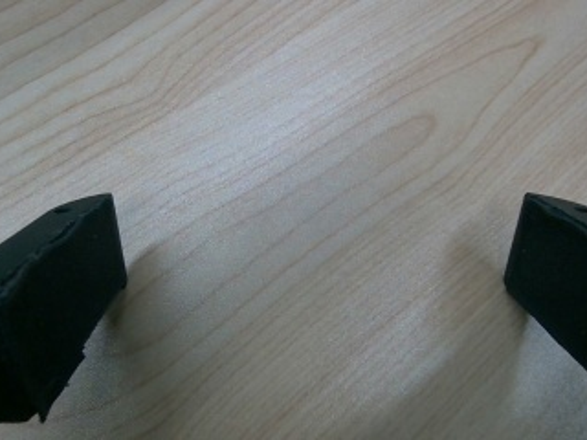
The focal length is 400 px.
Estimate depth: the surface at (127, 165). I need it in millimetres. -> 109 mm.
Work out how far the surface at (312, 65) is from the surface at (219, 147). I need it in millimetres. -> Approximately 40 mm.
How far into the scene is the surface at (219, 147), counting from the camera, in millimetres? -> Estimated at 111 mm.
